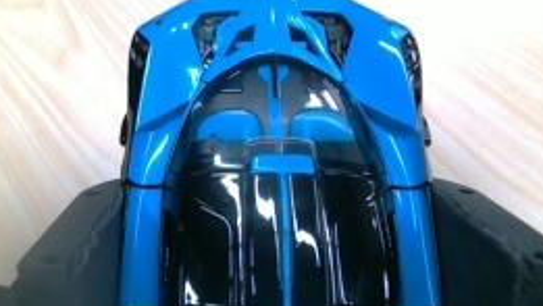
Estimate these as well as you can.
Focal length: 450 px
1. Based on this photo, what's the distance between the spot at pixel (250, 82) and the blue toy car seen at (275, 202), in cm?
2.5 cm.
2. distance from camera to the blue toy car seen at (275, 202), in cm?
7.8 cm.
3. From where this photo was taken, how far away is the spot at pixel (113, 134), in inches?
8.5 in.
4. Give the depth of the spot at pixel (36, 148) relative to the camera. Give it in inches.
8.3 in.
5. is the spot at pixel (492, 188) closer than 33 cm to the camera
Yes.
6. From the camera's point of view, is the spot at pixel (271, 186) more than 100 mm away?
No.
